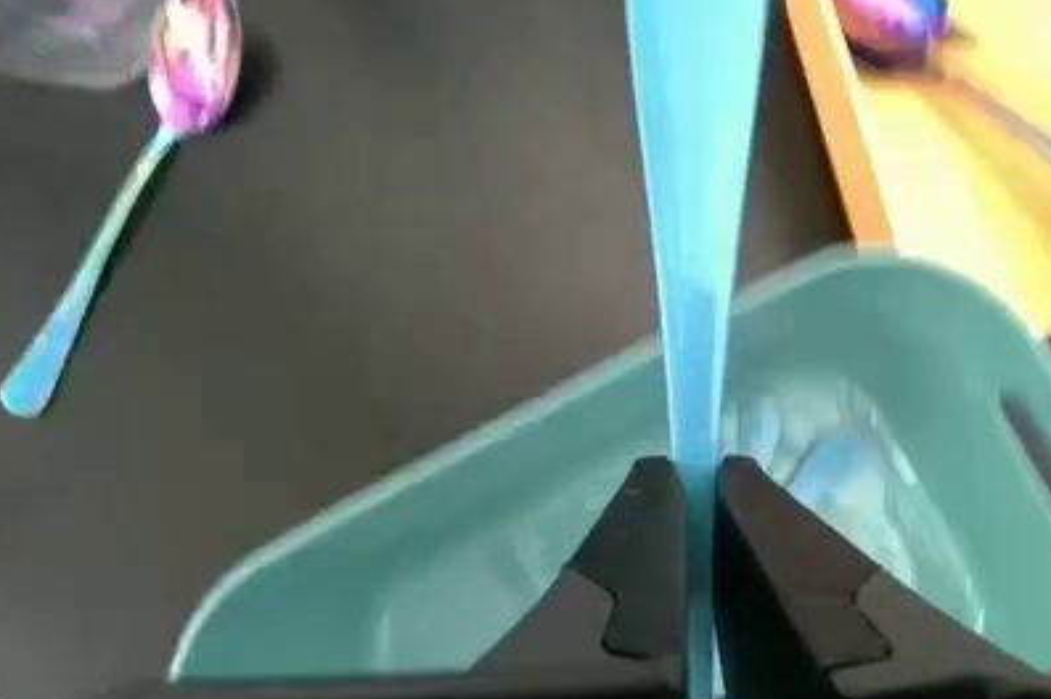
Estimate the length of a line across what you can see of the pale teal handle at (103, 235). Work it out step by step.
Actual size ≈ 14.0 cm
Opposite edges: (15, 414), (154, 135)
Size in the image = √((154 − 15)² + (414 − 135)²) = 312 px
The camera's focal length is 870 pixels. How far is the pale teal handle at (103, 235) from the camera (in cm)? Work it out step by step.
Depth = focal length × actual size / size in the image = 870 × 14.0 / 312 = 39.0 cm
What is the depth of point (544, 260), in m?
0.383
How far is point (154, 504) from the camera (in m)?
0.375
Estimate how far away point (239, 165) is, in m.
0.394
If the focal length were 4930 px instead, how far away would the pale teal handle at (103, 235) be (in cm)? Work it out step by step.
Depth = focal length × actual size / size in the image = 4930 × 14.0 / 312 = 221.2 cm
